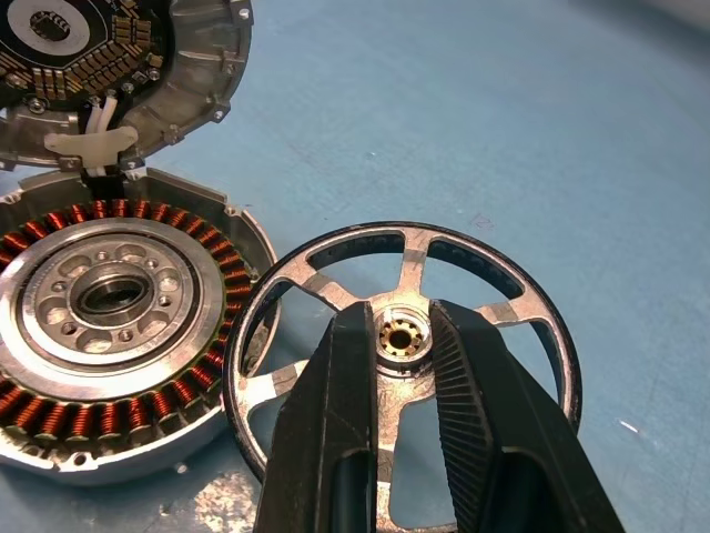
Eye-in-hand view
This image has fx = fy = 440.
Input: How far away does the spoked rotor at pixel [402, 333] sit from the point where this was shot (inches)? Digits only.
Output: 3.9
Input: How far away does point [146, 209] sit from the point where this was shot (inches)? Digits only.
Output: 6.2
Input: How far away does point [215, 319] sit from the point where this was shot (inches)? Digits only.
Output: 5.4
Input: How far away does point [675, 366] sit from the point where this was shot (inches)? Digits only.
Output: 8.5
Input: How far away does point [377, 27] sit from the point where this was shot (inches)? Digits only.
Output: 14.6
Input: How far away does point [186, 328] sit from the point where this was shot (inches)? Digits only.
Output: 5.3
